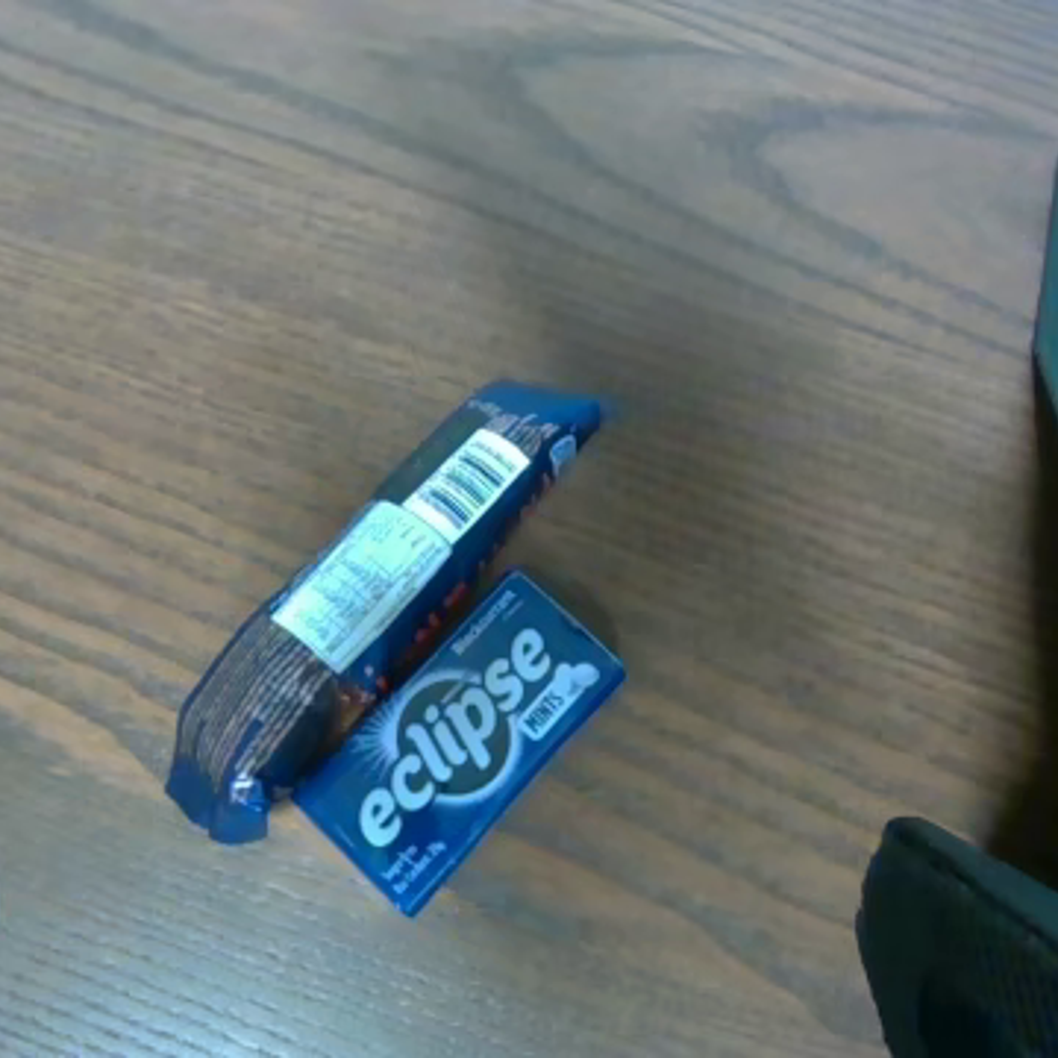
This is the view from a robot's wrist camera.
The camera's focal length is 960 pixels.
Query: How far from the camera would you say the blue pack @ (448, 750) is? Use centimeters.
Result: 21.8 cm
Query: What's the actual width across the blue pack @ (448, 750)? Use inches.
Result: 1.4 in
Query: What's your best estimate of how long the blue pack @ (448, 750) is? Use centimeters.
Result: 7.5 cm
